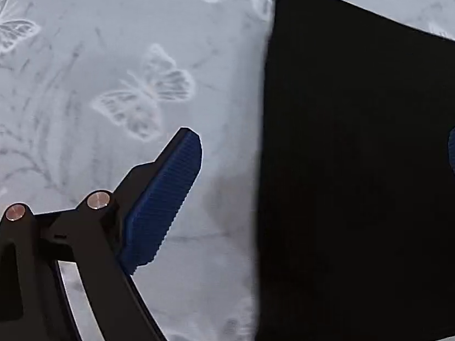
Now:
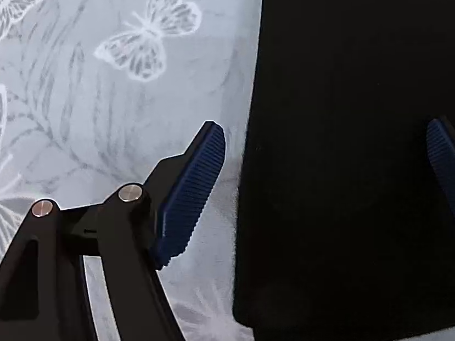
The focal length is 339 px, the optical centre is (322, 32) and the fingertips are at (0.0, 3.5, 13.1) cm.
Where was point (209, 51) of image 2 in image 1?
[203, 121]
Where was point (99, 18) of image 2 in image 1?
[94, 69]
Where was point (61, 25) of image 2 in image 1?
[55, 68]
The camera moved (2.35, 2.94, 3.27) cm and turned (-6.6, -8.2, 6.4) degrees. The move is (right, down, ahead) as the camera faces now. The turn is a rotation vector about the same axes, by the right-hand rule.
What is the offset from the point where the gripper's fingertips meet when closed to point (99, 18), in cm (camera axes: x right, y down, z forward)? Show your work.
Same point in image 1: (94, 69)
Lens distortion: significant, but it mostly cancels in the depth
Without the rotation = (94, 69) rotated by (6.6, 8.2, -6.4) degrees = (163, 49)
Disparity in x = 163 − 99 = 64 px
Pixels from centre = 163 − 322 = -159 px
Depth = (focal length × move right − pixels from centre × move ahead) / disparity = (339 × 2.35 − (-159) × 3.27) / 64 = (796.65 − (-519.93)) / 64 = 1316.58 / 64 = 20.6 cm
Right of the camera ≈ -16.1 cm
Down from the camera ≈ -1.0 cm
Offset = (right, down, depth) − fingertips = (-16.1, -1.0, 20.6) − (0.0, 3.5, 13.1) = (-16.1, -4.5, 7.5) cm
Between the fingers? no
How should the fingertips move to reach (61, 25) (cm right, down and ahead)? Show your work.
Same point in image 1: (55, 68)
Lens distortion: significant, but it mostly cancels in the depth
Without the rotation = (55, 68) rotated by (6.6, 8.2, -6.4) degrees = (131, 51)
Disparity in x = 131 − 61 = 70 px
Pixels from centre = 131 − 322 = -191 px
Depth = (focal length × move right − pixels from centre × move ahead) / disparity = (339 × 2.35 − (-191) × 3.27) / 70 = (796.65 − (-624.57)) / 70 = 1421.22 / 70 = 20.3 cm
Right of the camera ≈ -20.0 cm
Down from the camera ≈ -0.6 cm
Offset = (right, down, depth) − fingertips = (-20.0, -0.6, 20.3) − (0.0, 3.5, 13.1) = (-20.0, -4.1, 7.2) cm
Between the fingers? no
